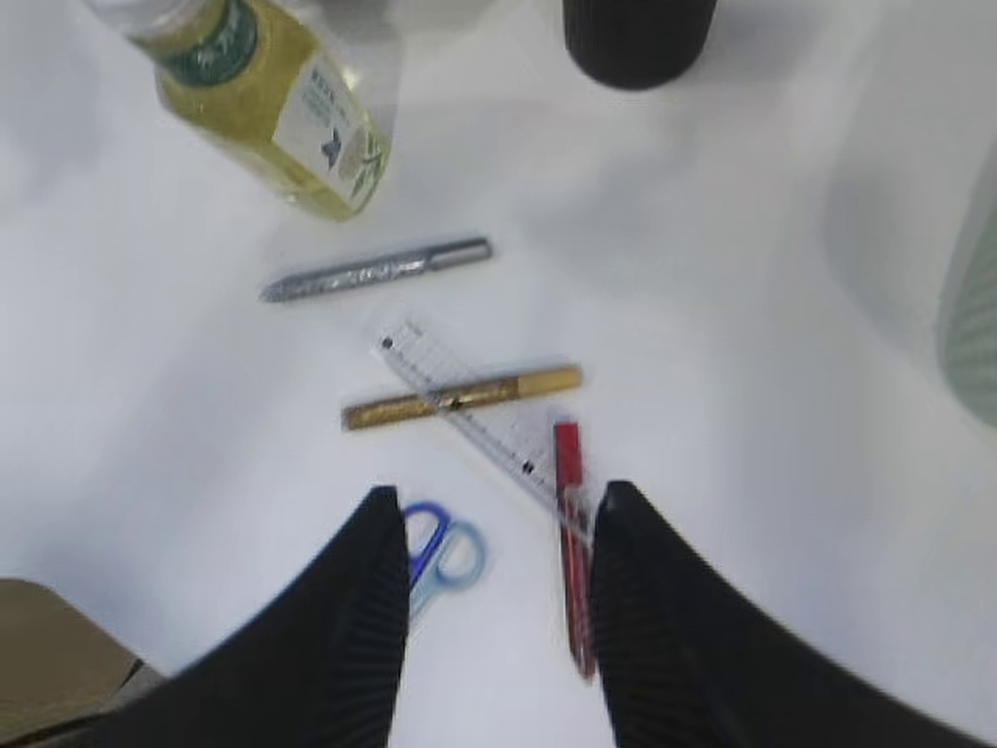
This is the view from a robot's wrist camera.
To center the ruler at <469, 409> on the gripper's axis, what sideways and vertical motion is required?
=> You'd move 0.009 m left and 0.129 m down.
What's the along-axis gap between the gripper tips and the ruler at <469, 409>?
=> I'd say 0.261 m.
